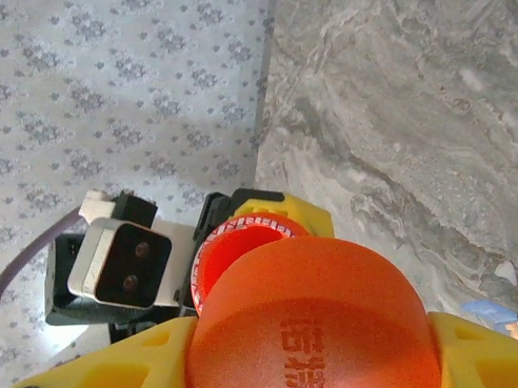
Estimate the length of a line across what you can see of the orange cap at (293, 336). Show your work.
Physical size ≈ 4.4 cm
Edge pixels: (193, 336), (431, 336)
Size in the image = 431 - 193 = 238 px
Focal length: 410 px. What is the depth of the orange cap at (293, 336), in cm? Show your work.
Distance from the camera = focal length × physical size / size in the image = 410 × 4.4 / 238 = 7.6 cm
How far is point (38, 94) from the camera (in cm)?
64.6
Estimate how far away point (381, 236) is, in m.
0.495
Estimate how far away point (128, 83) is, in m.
0.708
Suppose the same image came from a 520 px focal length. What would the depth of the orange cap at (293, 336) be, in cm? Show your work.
Distance from the camera = focal length × physical size / size in the image = 520 × 4.4 / 238 = 9.6 cm
